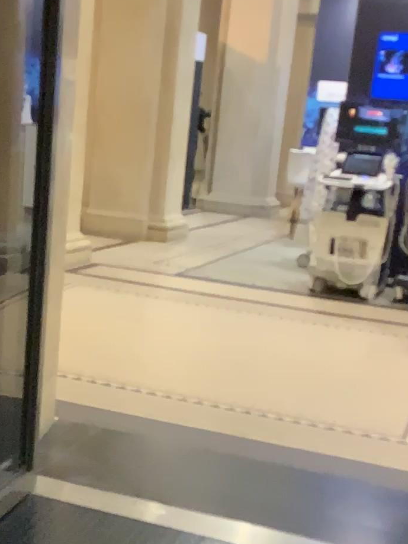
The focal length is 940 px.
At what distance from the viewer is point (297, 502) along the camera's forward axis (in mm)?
3288

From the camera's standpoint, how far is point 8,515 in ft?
9.61

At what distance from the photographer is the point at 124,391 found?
4.41 metres

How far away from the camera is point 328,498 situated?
3.35 m

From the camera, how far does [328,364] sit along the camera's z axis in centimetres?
490

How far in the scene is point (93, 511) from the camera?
306 centimetres

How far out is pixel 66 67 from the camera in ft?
10.5
